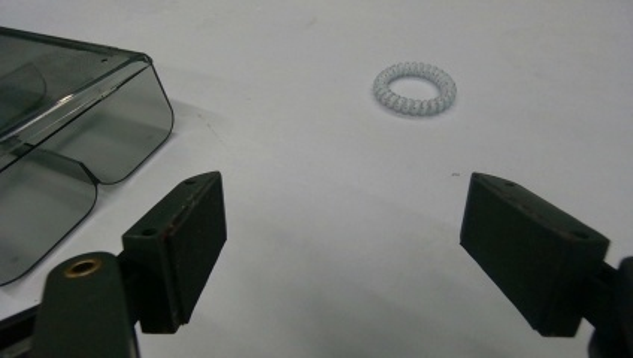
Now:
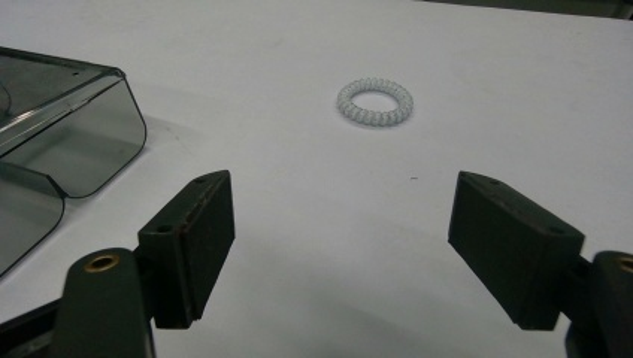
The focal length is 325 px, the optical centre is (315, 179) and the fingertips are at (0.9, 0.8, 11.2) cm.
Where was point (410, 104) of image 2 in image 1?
[452, 91]
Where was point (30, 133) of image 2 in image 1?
[66, 119]
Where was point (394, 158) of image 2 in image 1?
[434, 151]
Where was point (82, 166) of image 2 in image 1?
[113, 152]
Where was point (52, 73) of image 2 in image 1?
[83, 60]
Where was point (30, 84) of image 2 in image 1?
[63, 70]
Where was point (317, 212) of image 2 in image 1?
[349, 208]
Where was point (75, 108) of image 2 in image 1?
[105, 94]
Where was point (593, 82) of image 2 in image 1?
out of view
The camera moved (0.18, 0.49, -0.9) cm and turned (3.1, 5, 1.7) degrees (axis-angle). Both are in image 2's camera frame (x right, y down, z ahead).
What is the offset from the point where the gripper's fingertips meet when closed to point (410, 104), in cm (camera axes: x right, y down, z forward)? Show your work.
In image 1: (452, 91)
Lens distortion: small
Without the rotation = (452, 91) rotated by (-3.1, -5, -1.7) degrees = (416, 109)
Parallax in x = 416 - 410 = 6 px, too small to triangulate
Depth: about 22.5 cm
Right of the camera = (x - centre x) * depth / focal length = (410 - 315) * 22.5 / 325 = 6.6 cm
Down from the camera = (y - centre y) * depth / focal length = (104 - 179) * 22.5 / 325 = -5.2 cm
Offset = (right, down, depth) - fingertips = (6.6, -5.2, 22.5) - (0.9, 0.8, 11.2) = (5.7, -6.0, 11.3) cm
Between the fingers? no
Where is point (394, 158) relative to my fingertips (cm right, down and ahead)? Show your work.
In image 1: (434, 151)
Lens distortion: small
Without the rotation = (434, 151) rotated by (-3.1, -5, -1.7) degrees = (402, 166)
Parallax in x = 402 - 394 = 8 px, too small to triangulate
Depth: about 19.0 cm
Right of the camera = (x - centre x) * depth / focal length = (394 - 315) * 19.0 / 325 = 4.6 cm
Down from the camera = (y - centre y) * depth / focal length = (158 - 179) * 19.0 / 325 = -1.2 cm
Offset = (right, down, depth) - fingertips = (4.6, -1.2, 19.0) - (0.9, 0.8, 11.2) = (3.7, -2.0, 7.8) cm
Between the fingers? no
